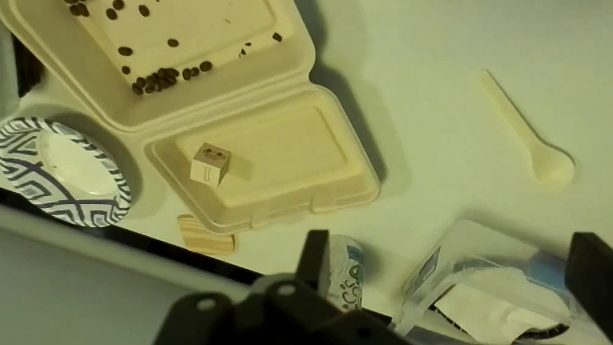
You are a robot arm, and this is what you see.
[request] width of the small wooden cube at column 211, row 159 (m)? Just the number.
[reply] 0.036
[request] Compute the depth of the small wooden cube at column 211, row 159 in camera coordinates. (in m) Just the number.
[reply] 0.467
